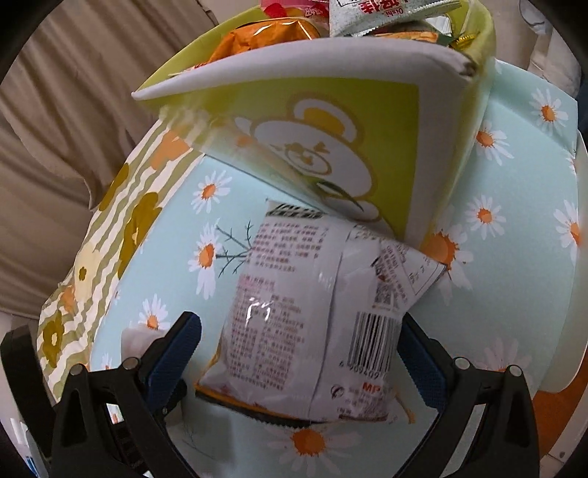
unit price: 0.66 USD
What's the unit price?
0.66 USD
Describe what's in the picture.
A black gripper is reaching toward a crinkly packet with printed text on a light blue daisy-patterned surface, next to a yellow-green container with a bear face on it.
Please compute the straight-line distance between the green box located at (368, 147) and pixel (484, 216). (in cm) Digits only.
12.4
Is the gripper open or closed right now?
The gripper is open, with its black fingers spread apart.
hey which is further back, pixel (211, 393) or the green box located at (368, 147)
pixel (211, 393)
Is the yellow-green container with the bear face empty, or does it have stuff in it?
It has several shiny wrapped packets in it.
